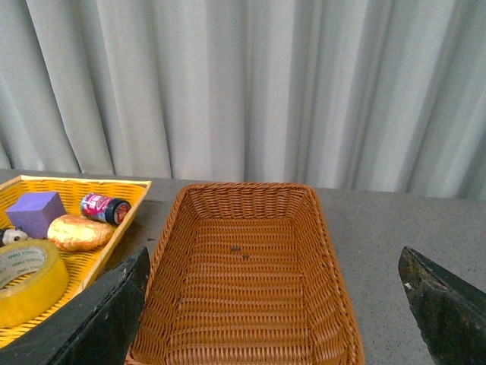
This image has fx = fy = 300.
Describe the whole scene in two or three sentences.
A brown basket with a slatted bottom sits empty on a grey surface, with a pale, ridged backdrop behind it. To its left is a yellow container holding several items, including a purple block, a can, a roll of yellow tape and a bread-like object. Dark gripper fingers show at the lower left and right edges.
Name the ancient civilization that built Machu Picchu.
Machu Picchu was built by the Inca.
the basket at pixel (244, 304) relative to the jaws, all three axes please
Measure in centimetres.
left: 0.8 cm / down: 26.9 cm / forward: 19.4 cm
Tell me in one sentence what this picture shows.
It shows an empty brown basket between two dark gripper fingers, beside a yellow container of assorted objects on a grey surface.
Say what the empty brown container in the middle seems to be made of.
It seems to be made of woven wicker or a similar brown material.
